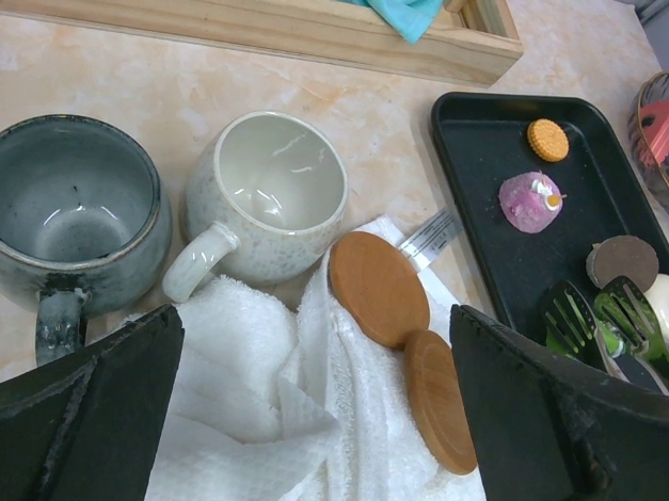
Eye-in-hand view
How distant is the white towel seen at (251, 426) from the gripper fingertips?
A) 9.4 cm B) 17.4 cm C) 5.1 cm
A

What distance is the grey mug seen at (63, 220) from the camera at?
A) 27.8 cm B) 55.0 cm
A

how far do I still have to push forward to be even with the white mug seen at (266, 197)
A) 16.2 cm B) 8.6 cm C) 30.4 cm
A

